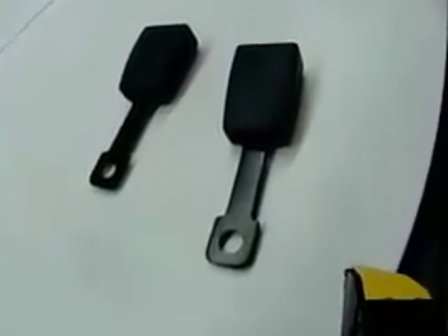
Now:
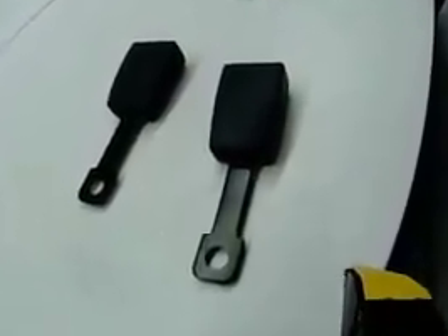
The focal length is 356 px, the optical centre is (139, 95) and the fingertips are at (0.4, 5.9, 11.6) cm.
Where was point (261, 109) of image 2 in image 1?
[275, 89]
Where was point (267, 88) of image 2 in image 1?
[281, 68]
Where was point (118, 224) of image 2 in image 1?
[130, 209]
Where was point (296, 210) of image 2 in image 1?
[312, 191]
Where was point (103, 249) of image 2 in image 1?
[114, 236]
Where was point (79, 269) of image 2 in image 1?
[89, 256]
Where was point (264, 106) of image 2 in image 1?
[278, 86]
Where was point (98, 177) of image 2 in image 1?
[109, 161]
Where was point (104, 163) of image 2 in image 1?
[116, 147]
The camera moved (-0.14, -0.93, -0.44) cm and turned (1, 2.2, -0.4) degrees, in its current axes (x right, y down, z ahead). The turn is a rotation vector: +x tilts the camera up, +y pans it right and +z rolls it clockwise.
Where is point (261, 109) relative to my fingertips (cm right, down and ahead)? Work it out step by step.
In image 1: (275, 89)
Lens distortion: too large to triangulate
Depth ≈ 23.3 cm
Right of the camera ≈ 8.3 cm
Down from the camera ≈ 0.9 cm
Offset = (right, down, depth) - fingertips = (8.3, 0.9, 23.3) - (0.4, 5.9, 11.6) = (7.9, -5.0, 11.7) cm
Would the fingertips close on that exact spot? no
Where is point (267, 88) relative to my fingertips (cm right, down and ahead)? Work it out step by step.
In image 1: (281, 68)
Lens distortion: too large to triangulate
Depth ≈ 24.0 cm
Right of the camera ≈ 9.1 cm
Down from the camera ≈ -0.5 cm
Offset = (right, down, depth) - fingertips = (9.1, -0.5, 24.0) - (0.4, 5.9, 11.6) = (8.7, -6.4, 12.4) cm
Would the fingertips close on that exact spot? no
